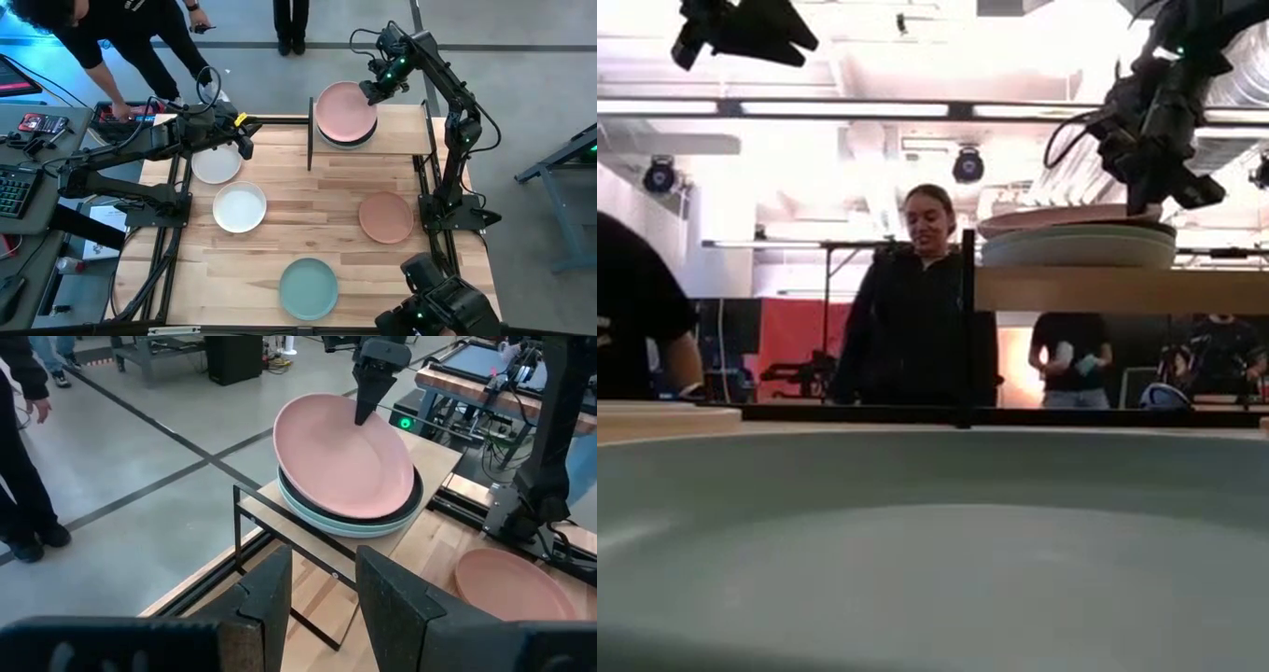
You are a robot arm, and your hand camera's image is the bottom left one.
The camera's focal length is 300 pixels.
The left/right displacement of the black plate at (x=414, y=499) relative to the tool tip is 13.7 centimetres right.
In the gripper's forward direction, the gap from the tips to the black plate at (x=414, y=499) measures 27.6 centimetres.
